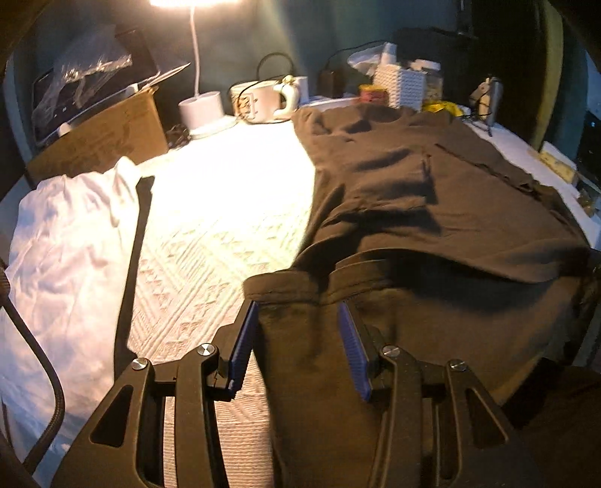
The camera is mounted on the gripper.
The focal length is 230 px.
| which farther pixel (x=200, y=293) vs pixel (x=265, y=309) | pixel (x=200, y=293) |
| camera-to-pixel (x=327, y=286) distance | 5.8 inches |
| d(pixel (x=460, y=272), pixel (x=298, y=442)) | 6.5 inches |
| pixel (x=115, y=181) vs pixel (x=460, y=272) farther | pixel (x=115, y=181) |
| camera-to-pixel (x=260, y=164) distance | 10.8 inches |
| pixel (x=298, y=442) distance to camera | 3.4 inches |
